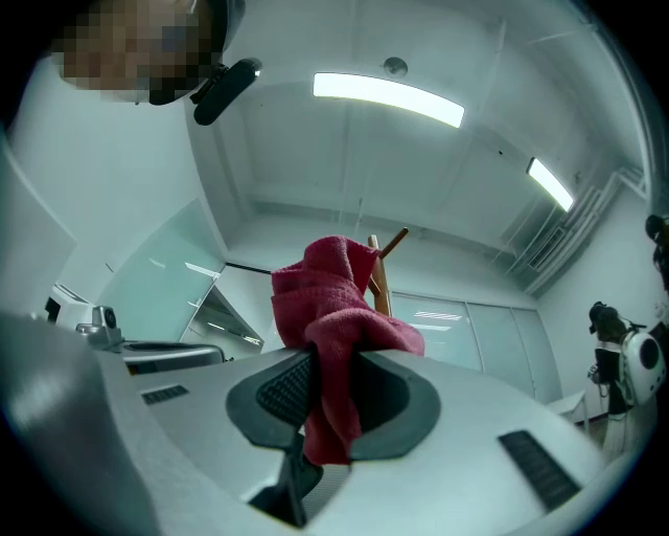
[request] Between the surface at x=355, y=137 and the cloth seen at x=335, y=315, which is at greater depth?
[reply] When the surface at x=355, y=137 and the cloth seen at x=335, y=315 are compared by camera distance, the farther is the surface at x=355, y=137.
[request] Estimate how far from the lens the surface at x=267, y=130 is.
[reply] From where the picture was taken, the surface at x=267, y=130 is about 130.4 centimetres away.
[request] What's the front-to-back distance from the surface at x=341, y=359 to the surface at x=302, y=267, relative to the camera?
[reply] The depth gap between the surface at x=341, y=359 and the farther surface at x=302, y=267 is 3.0 centimetres.
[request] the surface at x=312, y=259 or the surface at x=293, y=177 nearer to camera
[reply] Comparing how far the surface at x=312, y=259 and the surface at x=293, y=177 are from the camera, the nearer is the surface at x=312, y=259.
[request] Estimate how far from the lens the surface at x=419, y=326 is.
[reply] Looking through the camera, the surface at x=419, y=326 is about 134.3 centimetres away.
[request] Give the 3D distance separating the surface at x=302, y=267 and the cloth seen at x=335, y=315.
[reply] Taking depth into account, the surface at x=302, y=267 and the cloth seen at x=335, y=315 are 4.5 centimetres apart.
